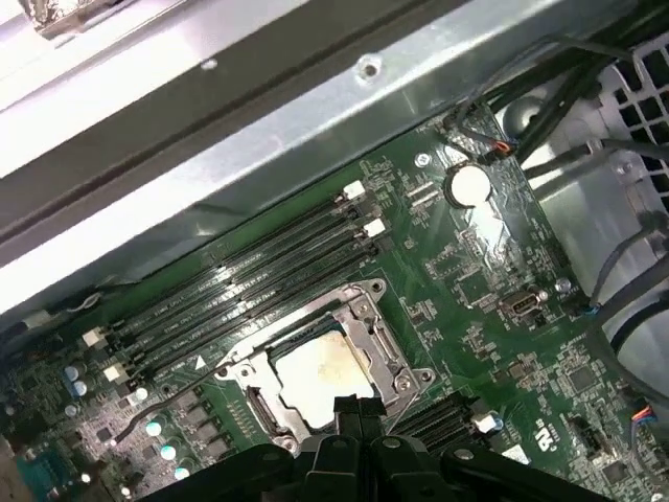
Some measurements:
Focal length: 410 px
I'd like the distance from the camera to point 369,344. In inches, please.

about 9 inches

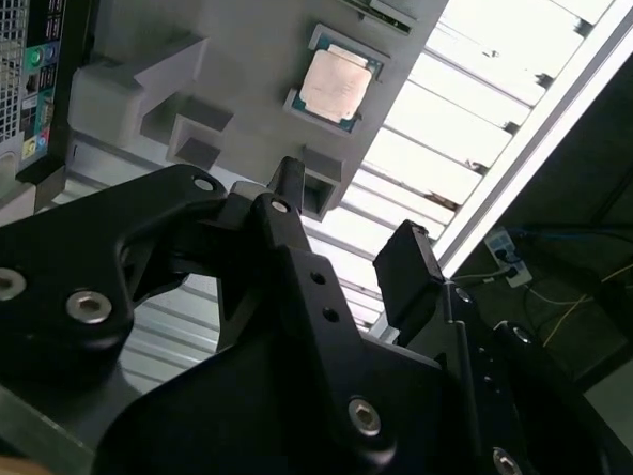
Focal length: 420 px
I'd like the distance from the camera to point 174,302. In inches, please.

about 18 inches

